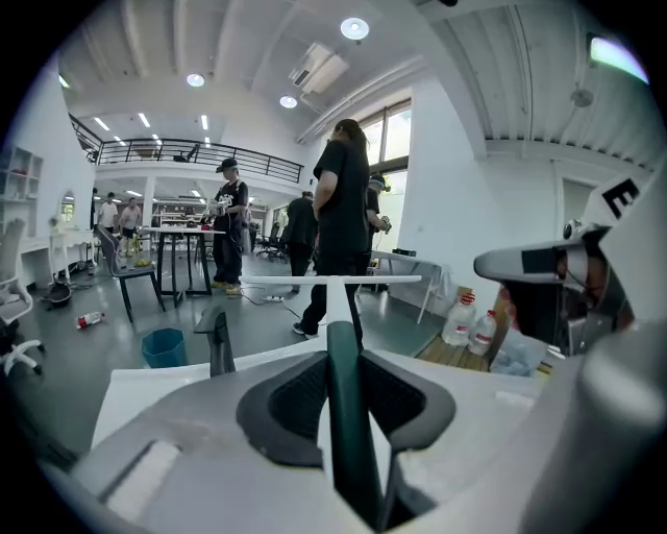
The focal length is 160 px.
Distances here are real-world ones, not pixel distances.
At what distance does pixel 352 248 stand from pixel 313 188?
476.6 cm

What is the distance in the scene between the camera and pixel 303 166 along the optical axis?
5213 millimetres

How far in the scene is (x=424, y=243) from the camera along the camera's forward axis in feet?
7.287

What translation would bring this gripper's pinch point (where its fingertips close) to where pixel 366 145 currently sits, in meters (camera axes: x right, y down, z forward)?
(0.158, -0.806, 0.671)

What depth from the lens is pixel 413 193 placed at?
231.4 cm

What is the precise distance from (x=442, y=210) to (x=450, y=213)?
13.7 centimetres

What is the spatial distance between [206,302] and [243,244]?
831mm

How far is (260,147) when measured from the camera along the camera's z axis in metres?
4.203

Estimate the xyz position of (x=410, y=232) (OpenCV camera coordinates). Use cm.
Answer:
(117.9, -64.9, 241.4)

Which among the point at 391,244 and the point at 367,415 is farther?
the point at 391,244

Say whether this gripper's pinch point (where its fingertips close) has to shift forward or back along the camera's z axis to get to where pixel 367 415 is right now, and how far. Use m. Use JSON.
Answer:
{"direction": "back", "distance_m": 0.024}

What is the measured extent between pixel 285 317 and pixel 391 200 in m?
2.949

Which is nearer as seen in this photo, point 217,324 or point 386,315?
point 217,324

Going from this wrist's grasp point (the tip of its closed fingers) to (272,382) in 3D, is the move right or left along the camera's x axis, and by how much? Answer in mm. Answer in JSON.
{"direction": "left", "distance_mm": 47}

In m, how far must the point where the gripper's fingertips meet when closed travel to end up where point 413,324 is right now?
1.845

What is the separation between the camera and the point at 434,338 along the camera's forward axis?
1.440m

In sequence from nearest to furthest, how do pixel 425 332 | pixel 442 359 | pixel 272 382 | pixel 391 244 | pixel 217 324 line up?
pixel 272 382, pixel 217 324, pixel 442 359, pixel 425 332, pixel 391 244

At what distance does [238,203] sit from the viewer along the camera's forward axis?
1.512 metres

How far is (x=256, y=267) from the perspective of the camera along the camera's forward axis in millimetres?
3069

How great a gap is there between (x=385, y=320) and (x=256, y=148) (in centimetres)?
626.0

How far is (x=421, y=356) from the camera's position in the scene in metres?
1.209

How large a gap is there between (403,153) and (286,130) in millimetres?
4612

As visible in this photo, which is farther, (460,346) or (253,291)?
(253,291)

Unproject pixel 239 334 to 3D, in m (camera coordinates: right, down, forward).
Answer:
(-0.755, 0.479, 1.030)

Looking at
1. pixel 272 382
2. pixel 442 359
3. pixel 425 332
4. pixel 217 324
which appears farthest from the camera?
pixel 425 332

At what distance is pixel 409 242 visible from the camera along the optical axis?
243.0cm

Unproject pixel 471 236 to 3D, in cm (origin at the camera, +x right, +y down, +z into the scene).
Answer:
(176.1, -46.7, 168.6)
